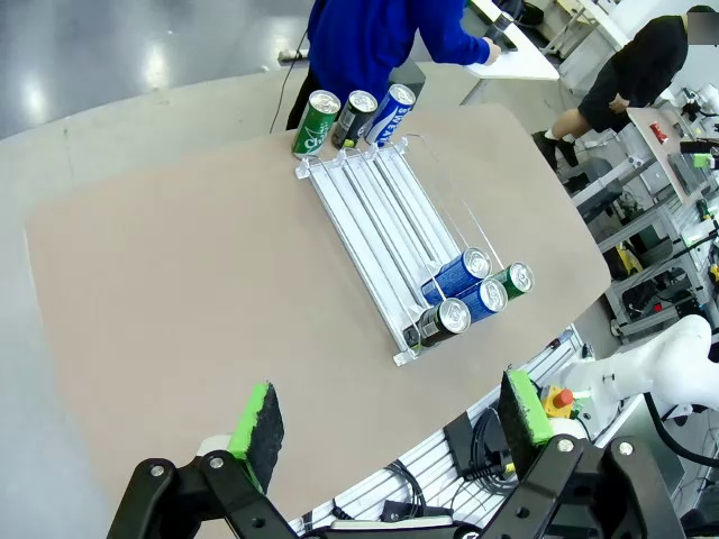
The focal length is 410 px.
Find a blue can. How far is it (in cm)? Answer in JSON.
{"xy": [485, 300], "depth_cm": 57.0}
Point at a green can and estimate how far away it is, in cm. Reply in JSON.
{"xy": [322, 107], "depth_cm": 60.9}
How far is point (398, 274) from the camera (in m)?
0.693
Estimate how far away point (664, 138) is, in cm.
157.3
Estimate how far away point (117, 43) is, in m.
1.695
